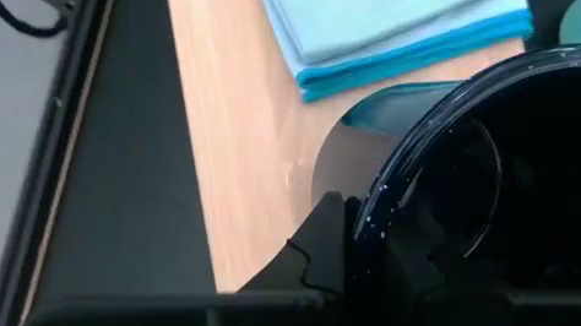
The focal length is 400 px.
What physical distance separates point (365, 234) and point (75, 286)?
0.375 meters

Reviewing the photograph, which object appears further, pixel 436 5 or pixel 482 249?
pixel 436 5

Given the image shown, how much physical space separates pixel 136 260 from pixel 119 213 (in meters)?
0.046

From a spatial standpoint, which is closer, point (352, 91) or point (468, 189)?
point (468, 189)

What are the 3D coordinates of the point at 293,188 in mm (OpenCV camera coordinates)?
(2, 14, 220)

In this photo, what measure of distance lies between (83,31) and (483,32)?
349 mm

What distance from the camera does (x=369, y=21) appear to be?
0.208m

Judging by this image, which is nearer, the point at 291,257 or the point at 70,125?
the point at 291,257

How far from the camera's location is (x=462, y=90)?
0.276 feet

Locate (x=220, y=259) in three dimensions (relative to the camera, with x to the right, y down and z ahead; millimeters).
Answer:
(-38, 52, 220)

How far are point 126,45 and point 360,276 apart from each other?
0.373 m

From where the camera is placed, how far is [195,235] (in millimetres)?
371

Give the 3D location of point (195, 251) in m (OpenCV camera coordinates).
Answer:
(-0.086, 0.080, 0.370)

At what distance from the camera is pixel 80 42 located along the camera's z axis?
37.9 centimetres

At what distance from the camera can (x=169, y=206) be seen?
1.228 ft

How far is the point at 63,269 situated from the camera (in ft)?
1.245

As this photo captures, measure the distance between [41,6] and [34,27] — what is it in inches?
4.32

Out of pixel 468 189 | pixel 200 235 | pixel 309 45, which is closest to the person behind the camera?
pixel 468 189

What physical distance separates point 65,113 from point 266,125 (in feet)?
0.816

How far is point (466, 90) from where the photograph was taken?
84 millimetres

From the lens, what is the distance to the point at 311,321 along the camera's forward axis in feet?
0.125

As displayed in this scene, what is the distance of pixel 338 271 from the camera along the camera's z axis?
68 millimetres

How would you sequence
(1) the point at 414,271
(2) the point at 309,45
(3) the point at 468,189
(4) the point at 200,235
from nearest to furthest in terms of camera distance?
(1) the point at 414,271 → (3) the point at 468,189 → (2) the point at 309,45 → (4) the point at 200,235
